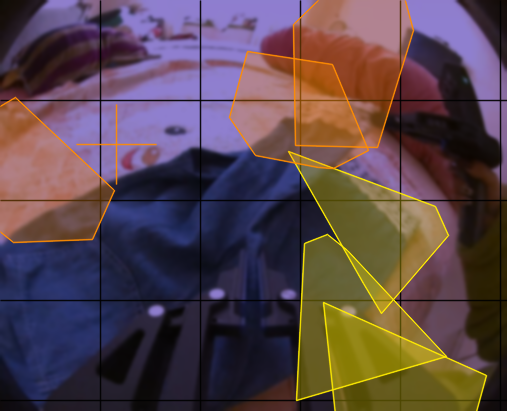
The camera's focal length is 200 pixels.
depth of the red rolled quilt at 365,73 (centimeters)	43
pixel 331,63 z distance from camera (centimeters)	48
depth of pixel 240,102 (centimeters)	35
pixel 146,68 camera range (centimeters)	35
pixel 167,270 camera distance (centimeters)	11
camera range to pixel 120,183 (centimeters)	14
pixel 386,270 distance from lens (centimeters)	15
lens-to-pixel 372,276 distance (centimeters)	15
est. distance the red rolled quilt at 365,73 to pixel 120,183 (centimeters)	69
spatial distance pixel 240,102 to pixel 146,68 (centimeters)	29
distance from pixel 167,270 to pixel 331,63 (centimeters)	72
